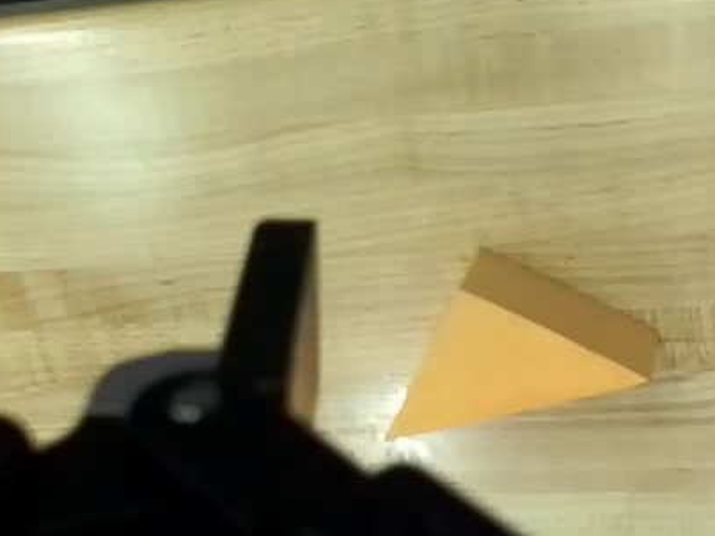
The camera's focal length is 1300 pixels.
How much depth separates the surface at (73,519) from the surface at (506,283) in cm? Format: JSON
=> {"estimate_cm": 29.6}
What's the distance to the surface at (552,169) from the camera position in cm? Format: JSON
=> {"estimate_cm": 41.3}
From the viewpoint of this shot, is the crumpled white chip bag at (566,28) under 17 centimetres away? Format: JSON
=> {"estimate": null}
Any orange wedge in view? Format: JSON
=> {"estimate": true}
